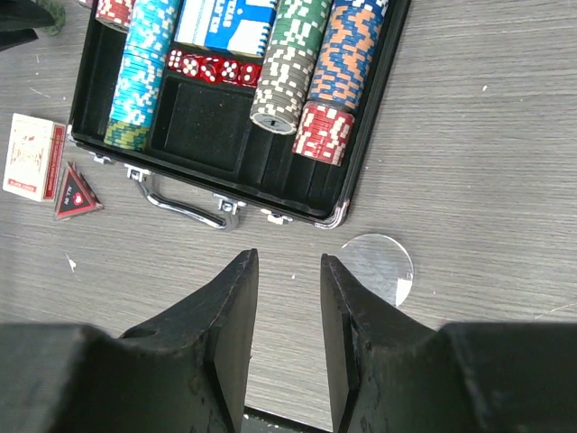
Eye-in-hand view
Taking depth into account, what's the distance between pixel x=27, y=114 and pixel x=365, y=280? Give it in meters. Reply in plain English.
The estimated distance from pixel x=365, y=280 to pixel x=27, y=114 is 0.442 m.
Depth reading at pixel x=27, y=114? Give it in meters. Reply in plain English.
The camera sees pixel x=27, y=114 at a depth of 0.469 m.
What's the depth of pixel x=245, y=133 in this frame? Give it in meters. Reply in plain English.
The camera sees pixel x=245, y=133 at a depth of 0.330 m.
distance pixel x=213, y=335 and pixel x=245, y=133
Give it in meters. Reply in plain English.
The straight-line distance between pixel x=213, y=335 and pixel x=245, y=133 is 0.274 m.
